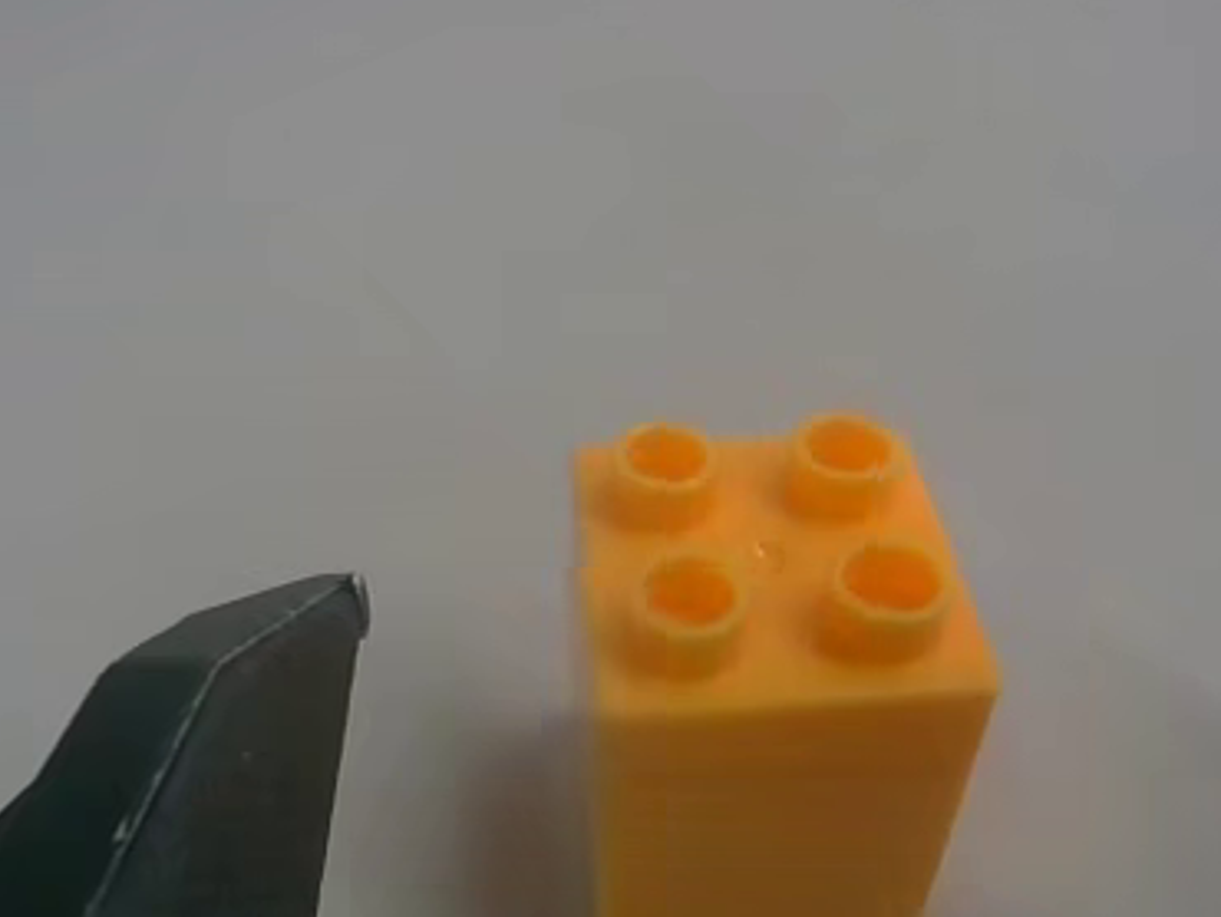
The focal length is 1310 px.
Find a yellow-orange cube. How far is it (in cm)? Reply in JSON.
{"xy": [770, 681], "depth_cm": 9.8}
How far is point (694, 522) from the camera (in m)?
0.11
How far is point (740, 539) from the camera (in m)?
0.11
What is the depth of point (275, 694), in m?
0.08
